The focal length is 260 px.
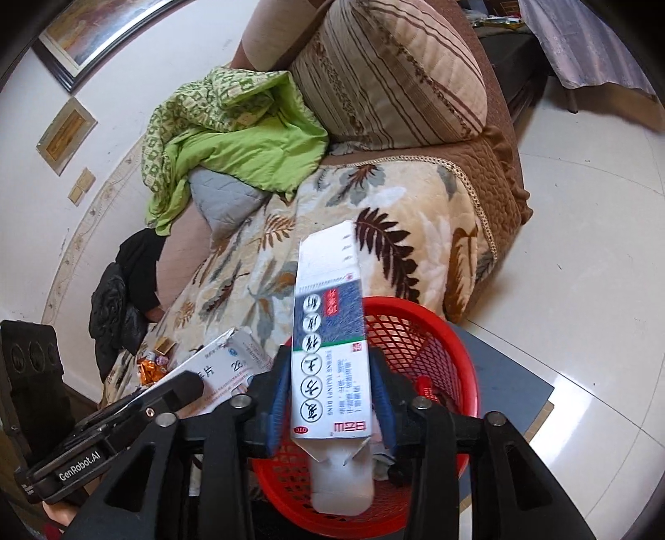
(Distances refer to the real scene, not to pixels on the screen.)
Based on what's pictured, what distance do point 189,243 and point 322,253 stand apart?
862 millimetres

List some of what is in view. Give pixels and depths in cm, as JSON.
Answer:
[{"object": "grey stool", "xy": [511, 382], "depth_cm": 24.2}, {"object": "basket", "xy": [449, 332], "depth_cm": 16.7}, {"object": "green quilt", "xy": [232, 150], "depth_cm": 64.3}, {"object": "blue-and-white medicine box", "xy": [328, 332], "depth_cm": 10.7}, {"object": "white bottle", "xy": [341, 486], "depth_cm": 9.9}]

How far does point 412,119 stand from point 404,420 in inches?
15.87

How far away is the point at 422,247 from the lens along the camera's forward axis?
293 millimetres

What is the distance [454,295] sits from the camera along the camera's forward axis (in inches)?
13.28

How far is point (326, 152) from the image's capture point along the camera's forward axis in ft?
2.106

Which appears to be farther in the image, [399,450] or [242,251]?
[242,251]

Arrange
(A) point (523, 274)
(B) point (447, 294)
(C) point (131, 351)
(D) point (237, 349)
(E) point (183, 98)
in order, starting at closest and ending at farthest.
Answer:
(D) point (237, 349) → (B) point (447, 294) → (A) point (523, 274) → (E) point (183, 98) → (C) point (131, 351)

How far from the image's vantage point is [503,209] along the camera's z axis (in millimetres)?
337

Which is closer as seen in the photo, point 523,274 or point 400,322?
point 400,322

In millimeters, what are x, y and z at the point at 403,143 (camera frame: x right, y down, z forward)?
(130, -249, 377)

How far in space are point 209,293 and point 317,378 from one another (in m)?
0.515

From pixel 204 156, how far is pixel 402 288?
0.744m

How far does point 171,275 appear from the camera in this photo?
81.9cm

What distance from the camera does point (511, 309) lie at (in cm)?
50.5

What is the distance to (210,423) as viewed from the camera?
66 mm

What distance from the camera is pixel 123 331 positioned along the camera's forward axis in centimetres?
74.3

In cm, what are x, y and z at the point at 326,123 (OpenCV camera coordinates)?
(-0.5, -43.4, 57.8)
